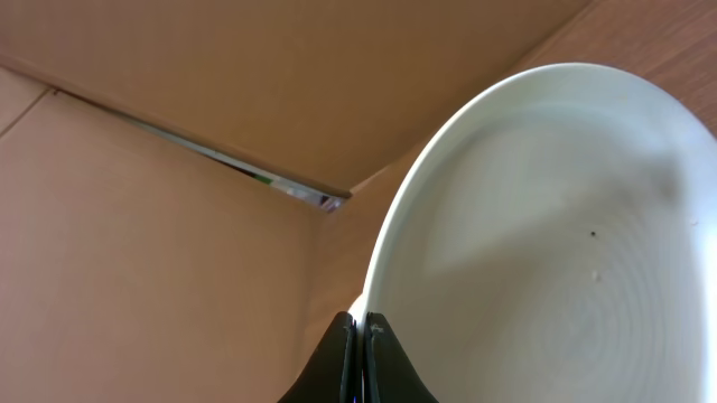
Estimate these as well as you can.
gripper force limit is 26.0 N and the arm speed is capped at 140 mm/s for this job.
[request] How far is the spot at (x=298, y=368) from me, looking through this camera?
[reply] Depth: 77.7 centimetres.
[request] Along the viewing direction, how far away is the cardboard wall seen at (x=168, y=224)?
[reply] Depth: 76.5 centimetres.
[request] How far off is the spot at (x=56, y=39) from whoever took this picture?
[reply] 60.9 centimetres from the camera.
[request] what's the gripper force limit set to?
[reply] the gripper force limit is 26.0 N.
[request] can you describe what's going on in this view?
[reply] a big round white dish with a couple of small specks on it fills the right side, and the dark tips of the gripper are right at its edge. behind it are plain tan, cardboard-like panels, with a brown wood-look surface at the top right.
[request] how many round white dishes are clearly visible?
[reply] just one
